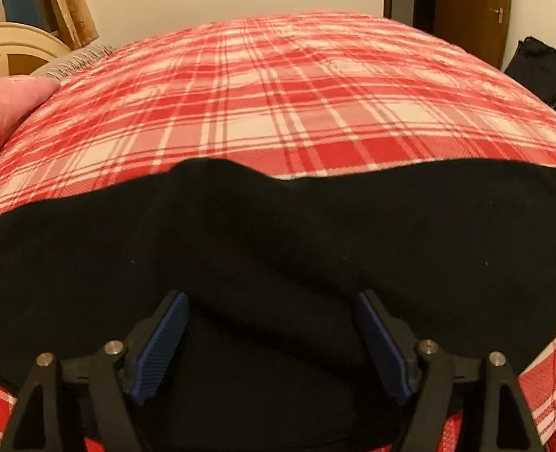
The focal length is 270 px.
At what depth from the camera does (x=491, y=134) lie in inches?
8.89

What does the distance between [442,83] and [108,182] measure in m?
0.48

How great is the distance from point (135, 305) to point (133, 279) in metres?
0.01

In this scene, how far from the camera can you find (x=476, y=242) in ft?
0.43

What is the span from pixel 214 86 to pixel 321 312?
0.33 metres

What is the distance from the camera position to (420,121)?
0.23m

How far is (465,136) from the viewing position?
0.719 feet

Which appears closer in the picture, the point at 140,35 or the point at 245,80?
the point at 245,80

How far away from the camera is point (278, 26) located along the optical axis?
680 mm

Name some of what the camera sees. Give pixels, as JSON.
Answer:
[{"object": "black pants", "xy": [286, 242]}]

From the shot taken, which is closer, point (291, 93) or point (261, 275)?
point (261, 275)

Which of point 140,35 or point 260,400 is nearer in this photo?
point 260,400

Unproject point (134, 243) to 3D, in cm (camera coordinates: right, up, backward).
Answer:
(-8.0, -1.0, -13.2)

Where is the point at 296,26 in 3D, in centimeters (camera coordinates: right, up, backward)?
(6.5, 65.2, -68.5)

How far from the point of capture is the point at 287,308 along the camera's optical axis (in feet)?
0.36

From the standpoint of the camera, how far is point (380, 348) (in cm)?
8.0

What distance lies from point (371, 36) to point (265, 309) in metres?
0.77

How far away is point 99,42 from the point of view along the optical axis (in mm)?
1129
